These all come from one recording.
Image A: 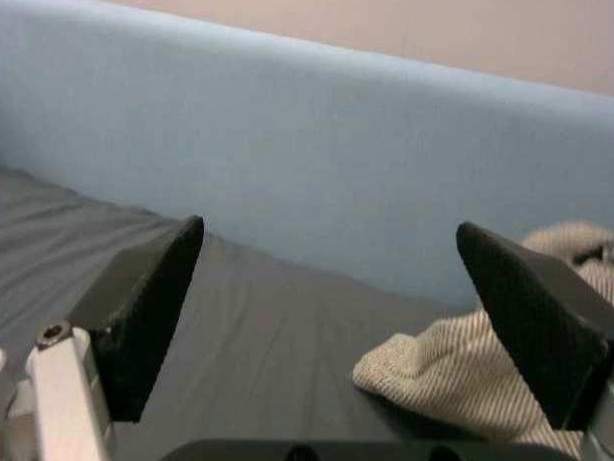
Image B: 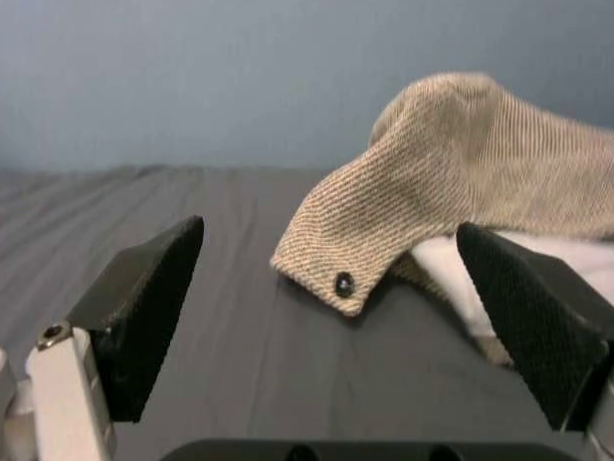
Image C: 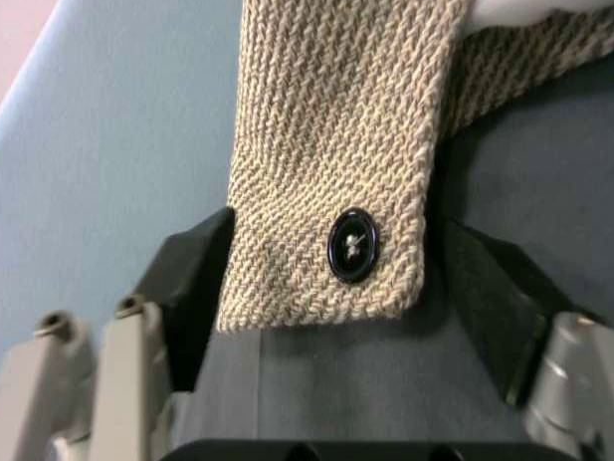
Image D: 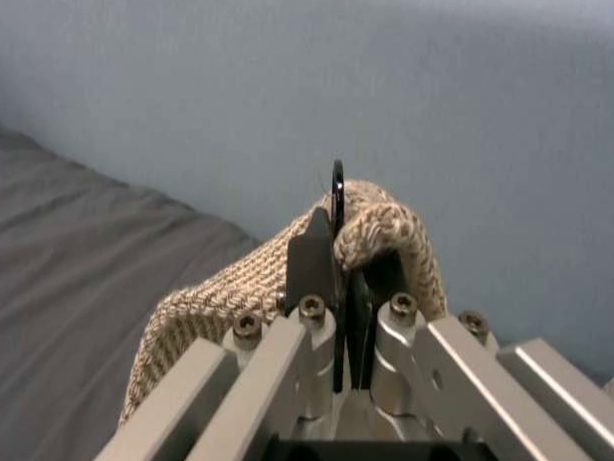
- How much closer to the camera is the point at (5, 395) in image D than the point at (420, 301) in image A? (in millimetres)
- 385 millimetres
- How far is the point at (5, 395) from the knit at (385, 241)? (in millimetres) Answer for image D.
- 420 millimetres
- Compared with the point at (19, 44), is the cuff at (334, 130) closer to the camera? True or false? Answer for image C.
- true
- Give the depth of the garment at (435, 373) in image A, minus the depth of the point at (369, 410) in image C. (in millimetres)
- 258 millimetres
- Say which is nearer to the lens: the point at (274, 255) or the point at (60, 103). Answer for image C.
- the point at (274, 255)
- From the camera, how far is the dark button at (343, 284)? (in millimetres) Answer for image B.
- 319 millimetres
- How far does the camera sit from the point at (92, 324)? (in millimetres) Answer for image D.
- 393 millimetres
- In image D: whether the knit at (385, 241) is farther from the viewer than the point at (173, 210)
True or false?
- false
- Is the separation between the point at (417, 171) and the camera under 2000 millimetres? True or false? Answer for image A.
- true
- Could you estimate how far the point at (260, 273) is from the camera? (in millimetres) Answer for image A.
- 650 millimetres
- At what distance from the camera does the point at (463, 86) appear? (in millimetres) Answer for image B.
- 318 millimetres
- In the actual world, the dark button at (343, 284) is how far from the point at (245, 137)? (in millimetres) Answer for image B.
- 453 millimetres
